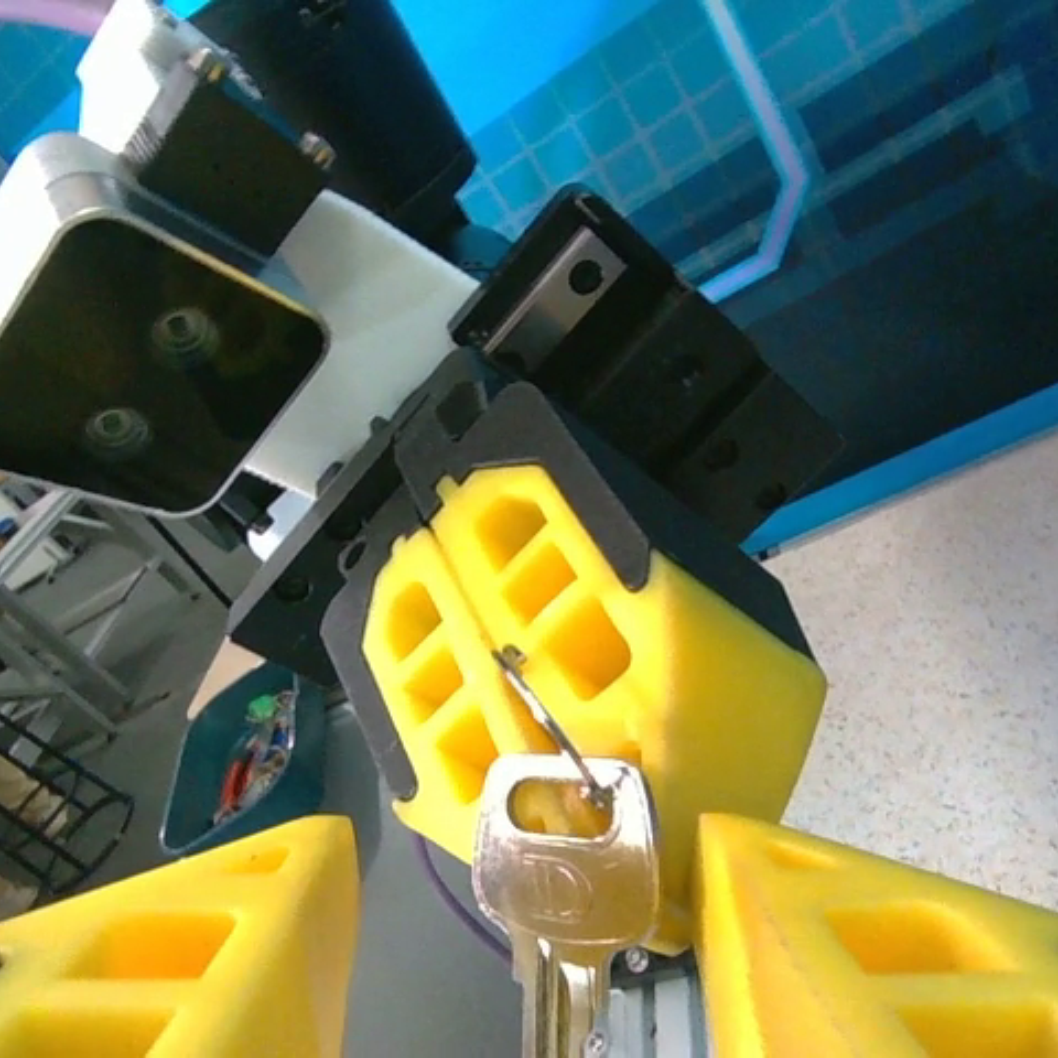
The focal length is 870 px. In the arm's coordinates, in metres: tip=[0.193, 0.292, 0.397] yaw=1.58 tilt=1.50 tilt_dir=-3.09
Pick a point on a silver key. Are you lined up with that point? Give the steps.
Silver key: at (574, 902)
Going straight down, the gripper lands at: (522, 858)
Error right in the picture ≈ 0.005 m
Error up in the picture ≈ -0.006 m
Picture right, in the arm's axes = (cos(yaw), sin(yaw)) = (cos(1.58), sin(1.58)) = (-0.009, 1.000)
Picture up, in the arm's axes = (-sin(yaw), cos(yaw)) = (-1.000, -0.009)
Move = error right × picture right + error up × picture up = 0.005 × (-0.009, 1.000) + (-0.006) × (-1.000, -0.009) = (0.006, 0.005) m
Goal = tip + move = (0.193, 0.292) + (0.006, 0.005) = (0.199, 0.297) m
Distance to move = √(0.006² + 0.005²) = 0.008 m
Lined up (within 0.02 m)? 0.008 < 0.02, so yes
